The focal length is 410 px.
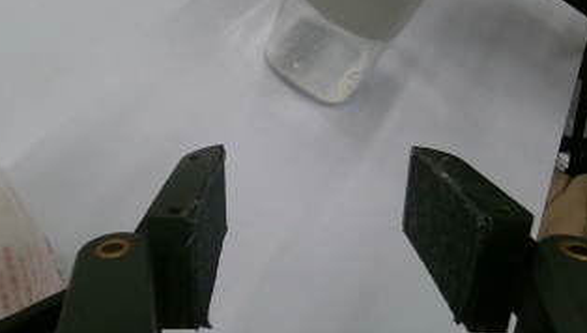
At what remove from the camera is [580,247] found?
7.1 cm

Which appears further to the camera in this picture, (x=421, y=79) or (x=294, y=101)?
(x=421, y=79)

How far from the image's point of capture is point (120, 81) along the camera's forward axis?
0.25m

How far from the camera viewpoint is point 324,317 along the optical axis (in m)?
0.22

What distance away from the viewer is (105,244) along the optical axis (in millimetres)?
70

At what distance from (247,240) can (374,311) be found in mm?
84

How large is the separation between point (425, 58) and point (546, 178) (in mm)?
134

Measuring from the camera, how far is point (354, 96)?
0.30 m

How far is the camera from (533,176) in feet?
1.05

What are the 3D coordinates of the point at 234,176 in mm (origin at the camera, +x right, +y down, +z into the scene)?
(-36, 6, 244)

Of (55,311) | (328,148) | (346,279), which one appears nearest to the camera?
(55,311)

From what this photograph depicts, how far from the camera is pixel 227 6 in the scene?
1.000ft

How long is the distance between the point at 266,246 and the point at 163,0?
0.627ft

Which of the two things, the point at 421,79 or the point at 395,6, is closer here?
the point at 395,6

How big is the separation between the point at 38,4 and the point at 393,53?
0.26 meters

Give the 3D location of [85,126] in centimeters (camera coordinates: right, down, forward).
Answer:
(-12.1, -2.3, 23.0)

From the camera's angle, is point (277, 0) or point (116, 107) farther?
point (277, 0)

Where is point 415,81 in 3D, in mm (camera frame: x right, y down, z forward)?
(97, -68, 328)

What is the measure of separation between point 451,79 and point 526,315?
0.981 feet

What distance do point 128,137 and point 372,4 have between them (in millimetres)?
155

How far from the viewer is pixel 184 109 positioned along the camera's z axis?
0.835 feet

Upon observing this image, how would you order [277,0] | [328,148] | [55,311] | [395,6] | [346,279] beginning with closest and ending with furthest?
[55,311] → [395,6] → [346,279] → [328,148] → [277,0]

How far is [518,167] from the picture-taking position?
0.32m
